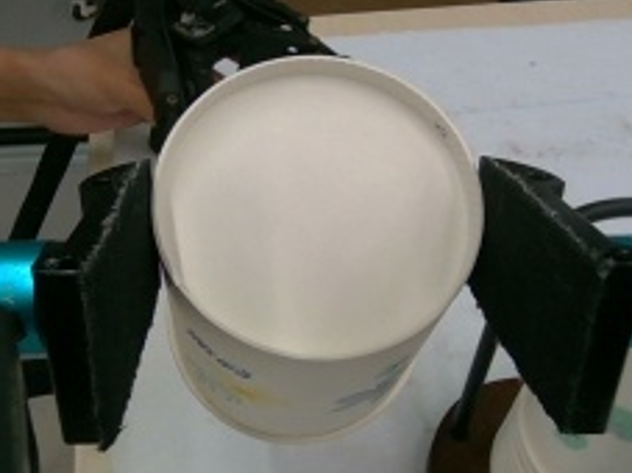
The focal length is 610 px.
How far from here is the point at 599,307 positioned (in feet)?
0.260

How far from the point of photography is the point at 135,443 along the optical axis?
0.862 ft

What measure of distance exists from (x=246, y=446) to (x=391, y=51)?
1.269 ft

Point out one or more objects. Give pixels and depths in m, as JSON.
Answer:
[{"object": "single paper cup", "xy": [310, 251], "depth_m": 0.106}]

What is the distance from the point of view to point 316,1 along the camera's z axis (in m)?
1.912

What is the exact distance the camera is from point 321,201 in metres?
0.110

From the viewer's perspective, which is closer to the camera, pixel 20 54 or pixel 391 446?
pixel 391 446

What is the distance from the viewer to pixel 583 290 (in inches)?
3.21

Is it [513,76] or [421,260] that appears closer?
[421,260]

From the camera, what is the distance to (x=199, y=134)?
11.2 centimetres

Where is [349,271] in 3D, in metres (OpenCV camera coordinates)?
(0.006, 0.006, 0.105)

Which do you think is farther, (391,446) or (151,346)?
(151,346)

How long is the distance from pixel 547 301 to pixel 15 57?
33.6 cm

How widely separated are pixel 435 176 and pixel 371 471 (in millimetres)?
186

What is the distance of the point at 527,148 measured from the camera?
442mm

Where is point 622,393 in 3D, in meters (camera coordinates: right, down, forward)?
(0.084, 0.043, 0.173)

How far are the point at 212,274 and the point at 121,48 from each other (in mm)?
272

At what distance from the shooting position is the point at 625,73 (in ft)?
1.735
